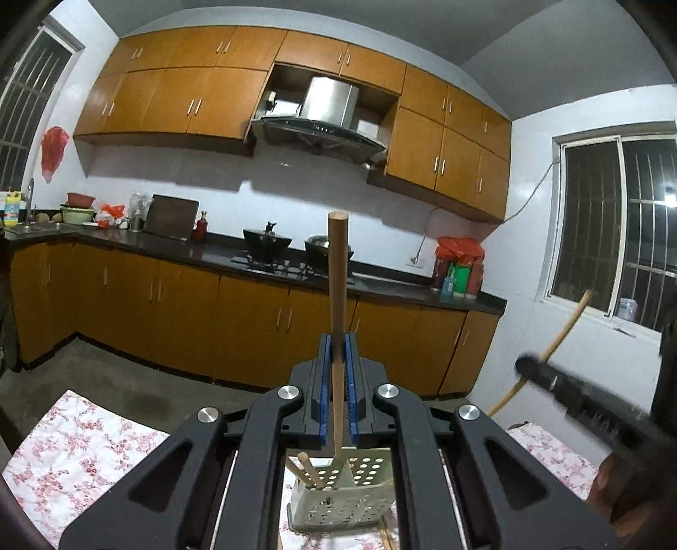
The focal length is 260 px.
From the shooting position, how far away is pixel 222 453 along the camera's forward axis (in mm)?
56

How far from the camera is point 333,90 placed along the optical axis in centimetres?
144.4

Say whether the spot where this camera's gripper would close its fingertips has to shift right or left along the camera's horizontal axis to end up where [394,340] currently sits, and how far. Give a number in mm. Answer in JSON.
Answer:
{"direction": "right", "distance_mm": 345}

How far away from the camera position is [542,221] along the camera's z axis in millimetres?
1420

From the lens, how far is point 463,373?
171.5 centimetres

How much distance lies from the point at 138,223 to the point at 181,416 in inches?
55.29

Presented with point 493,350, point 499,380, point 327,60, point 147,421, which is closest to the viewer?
point 147,421

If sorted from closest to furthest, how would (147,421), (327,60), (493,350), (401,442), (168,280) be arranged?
(401,442) < (147,421) < (168,280) < (327,60) < (493,350)

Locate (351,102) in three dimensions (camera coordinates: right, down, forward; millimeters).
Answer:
(91, -1165, 1486)

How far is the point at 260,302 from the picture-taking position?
133.0 cm

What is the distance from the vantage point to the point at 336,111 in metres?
1.48

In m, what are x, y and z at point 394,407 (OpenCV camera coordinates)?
(0.017, 0.039, 0.069)

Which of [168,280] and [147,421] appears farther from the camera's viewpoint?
[168,280]

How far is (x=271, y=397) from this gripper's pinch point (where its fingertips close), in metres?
0.06

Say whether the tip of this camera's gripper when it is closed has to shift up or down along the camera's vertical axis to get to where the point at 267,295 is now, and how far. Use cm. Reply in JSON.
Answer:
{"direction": "down", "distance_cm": 7.6}

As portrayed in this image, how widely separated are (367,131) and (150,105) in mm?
1658

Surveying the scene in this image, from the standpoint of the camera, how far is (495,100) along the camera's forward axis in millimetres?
1609

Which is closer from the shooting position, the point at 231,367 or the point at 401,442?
the point at 401,442

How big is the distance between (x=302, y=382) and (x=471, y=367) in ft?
6.72

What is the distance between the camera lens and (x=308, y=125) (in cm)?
134.0

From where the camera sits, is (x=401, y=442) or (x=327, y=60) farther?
(x=327, y=60)

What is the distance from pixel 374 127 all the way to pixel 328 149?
0.51 meters

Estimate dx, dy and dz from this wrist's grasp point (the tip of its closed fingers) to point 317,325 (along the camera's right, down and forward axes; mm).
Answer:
(-111, 244, 1287)

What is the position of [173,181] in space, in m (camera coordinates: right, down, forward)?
(-1.243, -0.705, 1.605)

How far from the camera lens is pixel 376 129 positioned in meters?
1.85

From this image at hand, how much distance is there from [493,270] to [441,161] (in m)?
0.98

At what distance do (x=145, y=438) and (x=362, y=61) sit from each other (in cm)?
213.9
